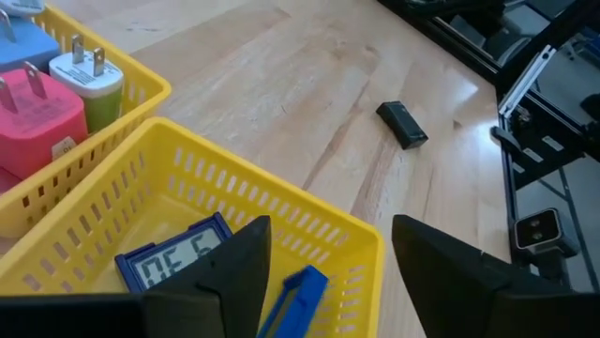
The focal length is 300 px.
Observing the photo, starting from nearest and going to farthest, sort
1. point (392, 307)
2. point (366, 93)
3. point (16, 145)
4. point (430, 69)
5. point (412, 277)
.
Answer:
point (412, 277) → point (16, 145) → point (392, 307) → point (366, 93) → point (430, 69)

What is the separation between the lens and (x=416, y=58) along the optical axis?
20.82 inches

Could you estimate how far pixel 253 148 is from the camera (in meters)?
0.26

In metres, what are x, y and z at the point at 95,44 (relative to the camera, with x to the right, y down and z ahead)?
(-0.125, -0.077, 0.181)

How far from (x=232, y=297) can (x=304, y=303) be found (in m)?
0.10

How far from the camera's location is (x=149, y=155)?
0.17 meters

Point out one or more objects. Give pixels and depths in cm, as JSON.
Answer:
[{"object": "display", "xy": [173, 263], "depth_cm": 17.1}]

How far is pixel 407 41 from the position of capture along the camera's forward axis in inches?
21.83

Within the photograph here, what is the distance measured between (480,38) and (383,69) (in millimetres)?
383

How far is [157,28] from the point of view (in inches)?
11.51

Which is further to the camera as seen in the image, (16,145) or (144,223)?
(144,223)

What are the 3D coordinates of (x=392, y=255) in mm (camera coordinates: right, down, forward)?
(77, 71, 259)

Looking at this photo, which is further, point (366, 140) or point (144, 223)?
point (366, 140)

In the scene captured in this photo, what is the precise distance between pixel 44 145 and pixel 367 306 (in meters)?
0.17

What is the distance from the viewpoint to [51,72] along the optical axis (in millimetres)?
164

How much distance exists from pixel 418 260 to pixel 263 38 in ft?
1.11

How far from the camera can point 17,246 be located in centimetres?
11.1

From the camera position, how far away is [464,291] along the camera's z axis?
66mm
